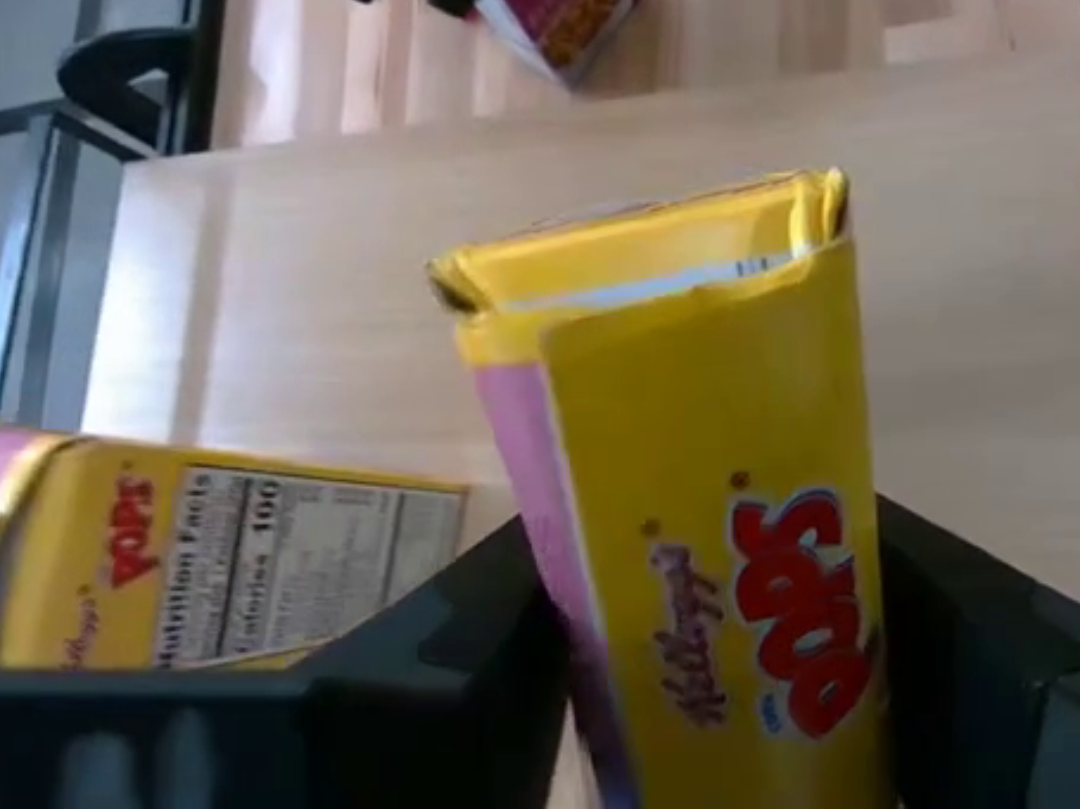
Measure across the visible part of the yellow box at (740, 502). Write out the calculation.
True span ≈ 3.2 cm
Opposite edges: (527, 528), (871, 487)
Span in the image = √((871 - 527)² + (528 - 487)²) = 346 px
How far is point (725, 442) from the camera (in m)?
0.065
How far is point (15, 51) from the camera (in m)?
1.950
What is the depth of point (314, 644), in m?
0.172
